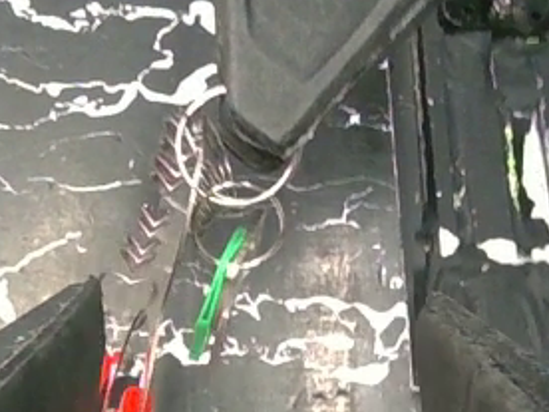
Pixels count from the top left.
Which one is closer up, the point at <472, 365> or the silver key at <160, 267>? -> the point at <472, 365>
